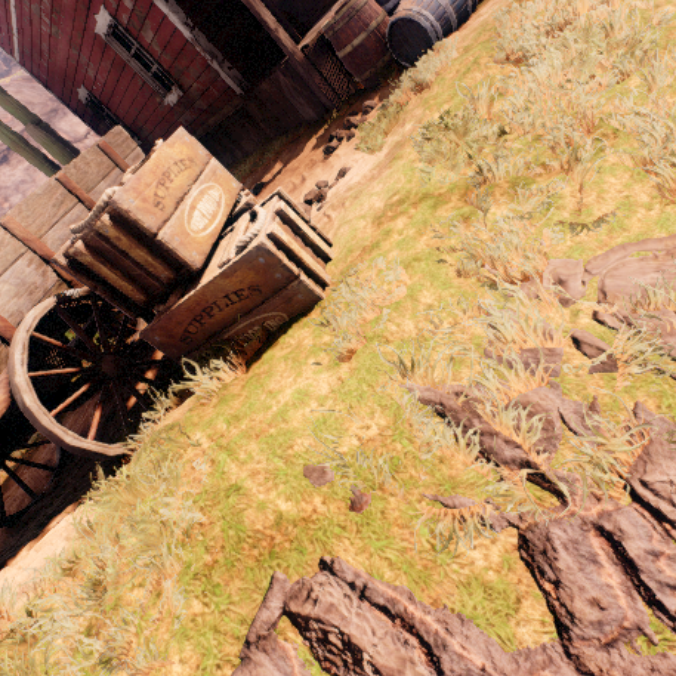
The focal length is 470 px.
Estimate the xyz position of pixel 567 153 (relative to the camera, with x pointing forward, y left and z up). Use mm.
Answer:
(2272, -1157, 938)

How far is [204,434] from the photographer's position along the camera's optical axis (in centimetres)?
225

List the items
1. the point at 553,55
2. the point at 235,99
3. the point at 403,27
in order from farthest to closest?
the point at 235,99 > the point at 403,27 > the point at 553,55

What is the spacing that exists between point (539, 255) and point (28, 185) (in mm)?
34590

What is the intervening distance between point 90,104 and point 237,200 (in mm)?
10820

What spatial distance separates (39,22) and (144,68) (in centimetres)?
288

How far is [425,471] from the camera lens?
181cm

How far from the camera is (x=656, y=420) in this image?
1650mm

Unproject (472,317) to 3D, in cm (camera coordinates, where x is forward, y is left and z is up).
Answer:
(213, -61, 10)

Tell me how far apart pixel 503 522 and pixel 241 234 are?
6.53ft

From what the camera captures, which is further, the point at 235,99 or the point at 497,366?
the point at 235,99

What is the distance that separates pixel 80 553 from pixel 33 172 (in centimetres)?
3447

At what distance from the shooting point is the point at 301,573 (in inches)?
65.8

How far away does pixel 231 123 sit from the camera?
27.5 ft

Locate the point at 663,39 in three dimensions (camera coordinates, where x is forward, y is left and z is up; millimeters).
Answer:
(2499, -1868, 1716)

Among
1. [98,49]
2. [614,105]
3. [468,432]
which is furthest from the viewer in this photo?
[98,49]

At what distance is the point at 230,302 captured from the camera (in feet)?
8.82

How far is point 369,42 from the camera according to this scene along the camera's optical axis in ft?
16.1

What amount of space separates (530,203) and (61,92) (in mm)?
13722

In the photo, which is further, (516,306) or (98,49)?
(98,49)

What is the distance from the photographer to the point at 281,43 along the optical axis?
17.8ft

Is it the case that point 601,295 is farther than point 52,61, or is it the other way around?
point 52,61

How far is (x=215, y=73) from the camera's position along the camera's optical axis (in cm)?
706
